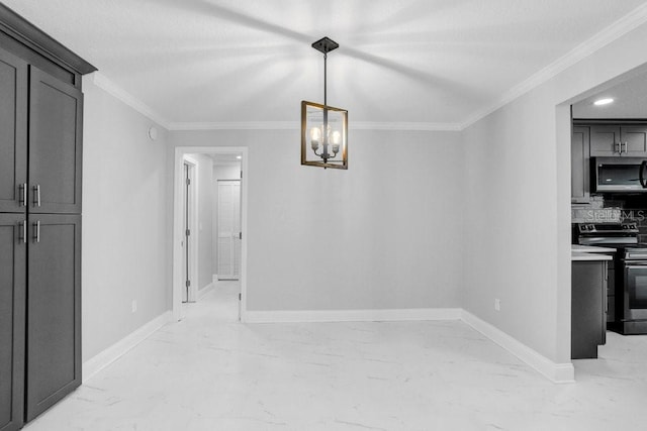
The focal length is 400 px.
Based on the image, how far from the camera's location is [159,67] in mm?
3037

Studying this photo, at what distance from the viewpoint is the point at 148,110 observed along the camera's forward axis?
4094 mm

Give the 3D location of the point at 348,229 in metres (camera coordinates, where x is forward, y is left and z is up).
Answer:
(4.77, -0.30, -0.17)

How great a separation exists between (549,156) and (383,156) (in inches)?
79.4

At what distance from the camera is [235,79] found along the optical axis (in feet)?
10.8

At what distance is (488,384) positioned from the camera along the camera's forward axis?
2.96 metres

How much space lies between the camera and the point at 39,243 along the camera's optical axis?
7.95 feet

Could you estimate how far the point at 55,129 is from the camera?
101 inches

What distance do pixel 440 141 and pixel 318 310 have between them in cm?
251

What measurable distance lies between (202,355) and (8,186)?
81.9 inches

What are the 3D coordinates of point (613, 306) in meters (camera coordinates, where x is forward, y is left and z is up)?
(4.25, -3.09, -0.97)

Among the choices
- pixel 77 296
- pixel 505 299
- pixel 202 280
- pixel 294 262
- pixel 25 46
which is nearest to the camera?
pixel 25 46

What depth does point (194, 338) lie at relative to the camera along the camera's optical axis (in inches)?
160

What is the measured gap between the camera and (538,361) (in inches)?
126

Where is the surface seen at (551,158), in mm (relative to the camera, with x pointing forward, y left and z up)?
(3061, -1753, 435)

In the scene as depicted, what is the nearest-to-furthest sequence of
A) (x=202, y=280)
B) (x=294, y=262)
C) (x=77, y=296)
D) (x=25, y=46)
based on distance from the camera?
(x=25, y=46) < (x=77, y=296) < (x=294, y=262) < (x=202, y=280)

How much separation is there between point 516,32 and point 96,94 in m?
3.10

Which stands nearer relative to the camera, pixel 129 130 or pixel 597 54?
pixel 597 54

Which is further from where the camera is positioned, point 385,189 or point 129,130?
point 385,189

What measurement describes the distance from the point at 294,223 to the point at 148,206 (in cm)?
161

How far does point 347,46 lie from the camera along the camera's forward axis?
2.68 m

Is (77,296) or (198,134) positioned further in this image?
(198,134)

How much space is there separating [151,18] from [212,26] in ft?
1.13
